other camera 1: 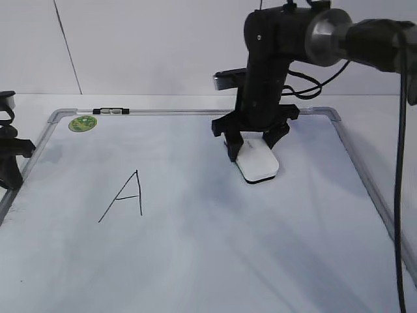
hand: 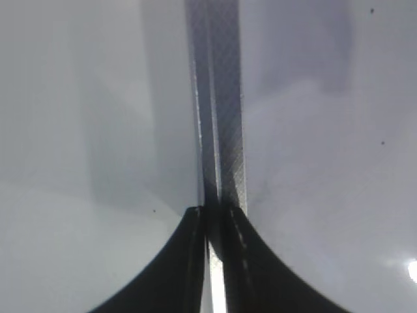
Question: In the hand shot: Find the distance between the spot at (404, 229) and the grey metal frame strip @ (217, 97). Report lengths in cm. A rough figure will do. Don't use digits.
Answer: Ten centimetres

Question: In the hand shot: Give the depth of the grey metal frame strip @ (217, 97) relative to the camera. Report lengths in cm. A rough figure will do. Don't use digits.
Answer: Twelve centimetres

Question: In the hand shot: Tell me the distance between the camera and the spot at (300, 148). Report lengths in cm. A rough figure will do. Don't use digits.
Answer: Thirteen centimetres

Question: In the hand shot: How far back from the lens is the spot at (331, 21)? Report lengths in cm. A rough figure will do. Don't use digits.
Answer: Twelve centimetres

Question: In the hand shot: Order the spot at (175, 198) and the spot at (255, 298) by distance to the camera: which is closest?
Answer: The spot at (255, 298)

